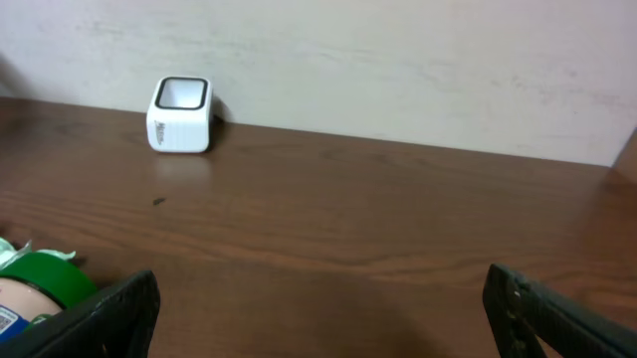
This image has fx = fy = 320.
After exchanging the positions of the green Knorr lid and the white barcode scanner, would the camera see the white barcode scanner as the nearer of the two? yes
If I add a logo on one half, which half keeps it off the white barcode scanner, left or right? right
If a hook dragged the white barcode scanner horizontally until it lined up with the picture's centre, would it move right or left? right
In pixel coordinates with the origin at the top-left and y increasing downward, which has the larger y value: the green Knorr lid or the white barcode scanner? the green Knorr lid
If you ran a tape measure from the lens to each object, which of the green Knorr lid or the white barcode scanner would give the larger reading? the white barcode scanner
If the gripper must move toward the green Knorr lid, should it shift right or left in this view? left
